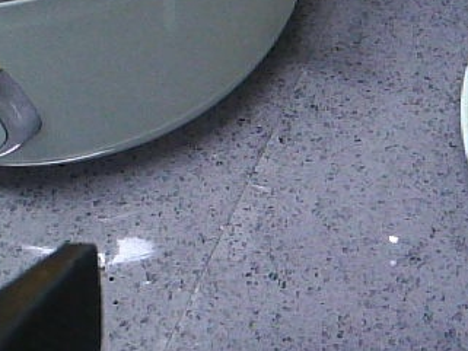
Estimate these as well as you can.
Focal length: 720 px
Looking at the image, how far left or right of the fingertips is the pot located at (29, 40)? 9.5 centimeters to the left
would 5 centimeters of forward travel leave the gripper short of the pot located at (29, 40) yes
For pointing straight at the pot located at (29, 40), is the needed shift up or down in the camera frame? up
